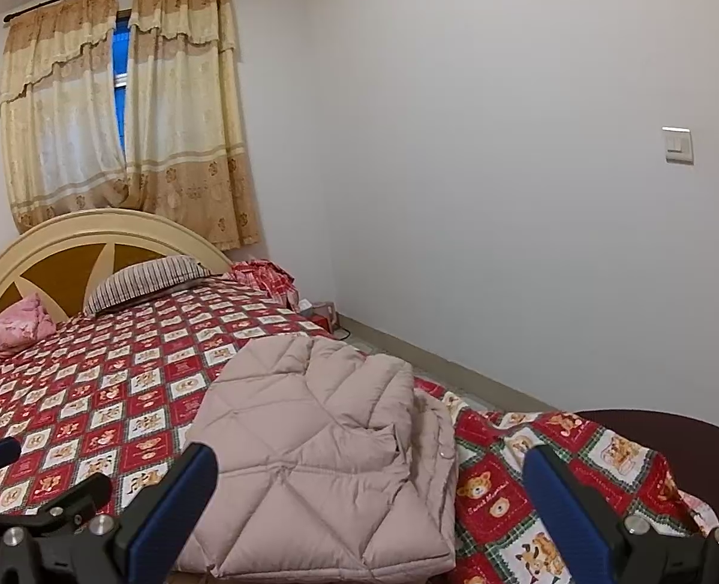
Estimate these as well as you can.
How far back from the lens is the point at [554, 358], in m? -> about 1.19 metres
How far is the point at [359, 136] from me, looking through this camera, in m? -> about 1.77 metres
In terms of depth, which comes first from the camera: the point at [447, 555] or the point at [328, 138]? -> the point at [447, 555]
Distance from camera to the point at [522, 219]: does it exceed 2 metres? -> no
